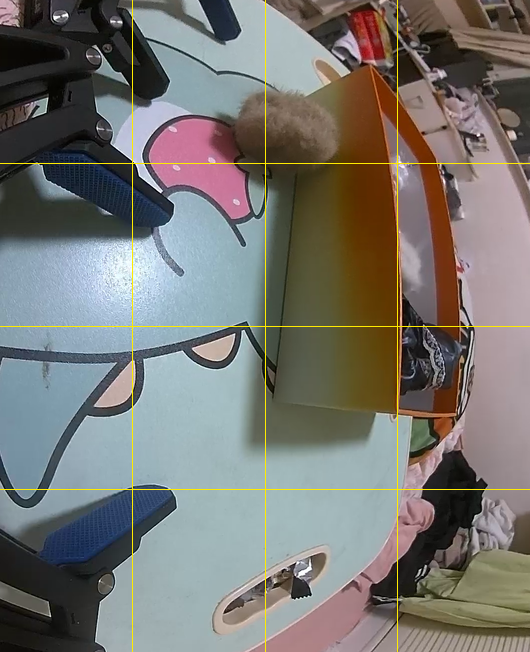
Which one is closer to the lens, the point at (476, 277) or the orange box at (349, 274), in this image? orange box at (349, 274)
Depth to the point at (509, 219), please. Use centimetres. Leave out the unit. 110.5
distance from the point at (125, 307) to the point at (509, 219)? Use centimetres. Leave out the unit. 169.9
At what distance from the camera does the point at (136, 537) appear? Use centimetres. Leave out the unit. 7.4
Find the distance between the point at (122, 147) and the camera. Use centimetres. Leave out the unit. 11.3
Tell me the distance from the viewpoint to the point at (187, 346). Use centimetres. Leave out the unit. 13.3
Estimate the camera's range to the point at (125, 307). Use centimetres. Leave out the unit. 11.3
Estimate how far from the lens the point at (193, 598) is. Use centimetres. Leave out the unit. 11.2
